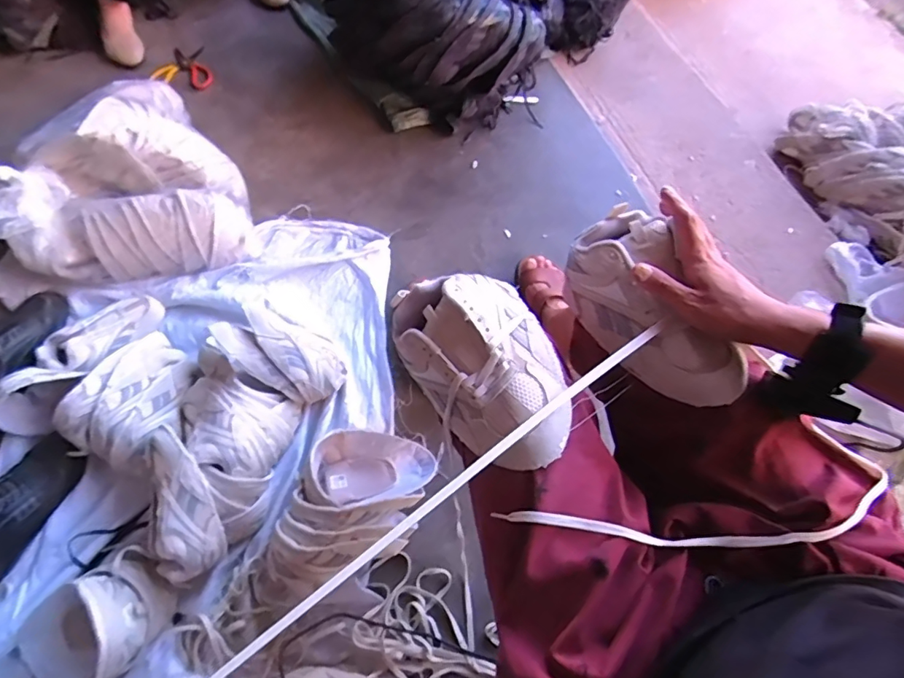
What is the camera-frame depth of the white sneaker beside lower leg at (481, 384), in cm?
47.8
